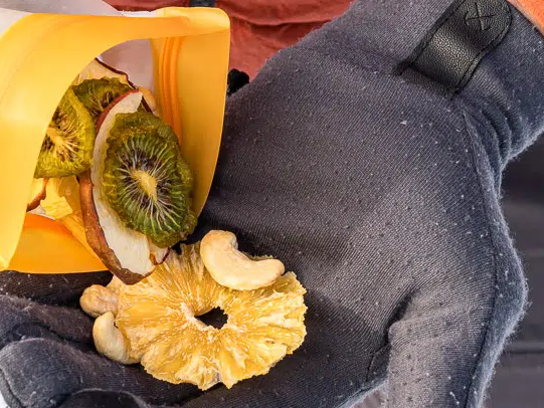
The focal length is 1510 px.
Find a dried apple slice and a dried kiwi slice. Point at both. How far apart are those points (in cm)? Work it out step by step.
Dried apple slice: pixel (105, 221), depth: about 48.2 cm
Dried kiwi slice: pixel (147, 179), depth: about 48.6 cm
Offset in the image plane: about 1.9 cm
Depth offset = 48.6 - 48.2 = 0.4 cm
Total distance = sqrt(offset in the image plane^2 + depth offset^2) = sqrt(1.9^2 + 0.4^2) = 1.9 cm
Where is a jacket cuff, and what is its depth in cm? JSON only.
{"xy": [537, 5], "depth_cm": 48.5}
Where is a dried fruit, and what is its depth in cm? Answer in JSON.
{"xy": [204, 344], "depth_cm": 48.3}
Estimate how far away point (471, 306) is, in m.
0.447
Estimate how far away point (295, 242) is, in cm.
49.6
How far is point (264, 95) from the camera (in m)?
0.515
